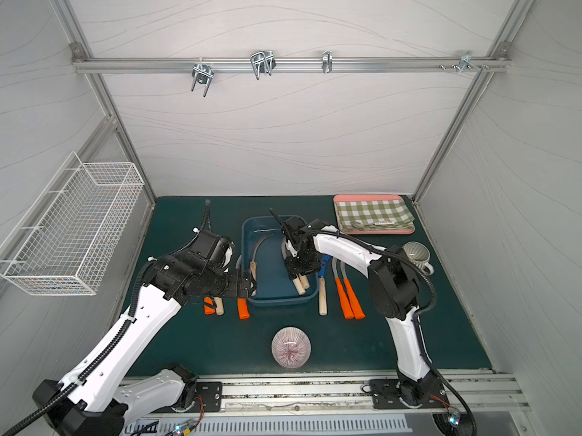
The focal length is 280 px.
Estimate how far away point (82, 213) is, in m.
0.756
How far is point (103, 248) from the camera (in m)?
0.631
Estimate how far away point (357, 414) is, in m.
0.732
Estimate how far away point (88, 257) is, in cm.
58.3
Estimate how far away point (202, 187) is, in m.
1.216
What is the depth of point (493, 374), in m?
0.824
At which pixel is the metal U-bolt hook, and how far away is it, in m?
(263, 61), 0.781 m
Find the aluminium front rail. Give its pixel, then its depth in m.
(476, 390), 0.778 m
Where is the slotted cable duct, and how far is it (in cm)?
(166, 428), 70.9 cm
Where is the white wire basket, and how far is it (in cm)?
(67, 239), 69.7 cm
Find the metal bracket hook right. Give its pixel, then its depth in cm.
(466, 61), 77.9 cm
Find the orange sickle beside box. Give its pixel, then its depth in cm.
(243, 311), 89.4 cm
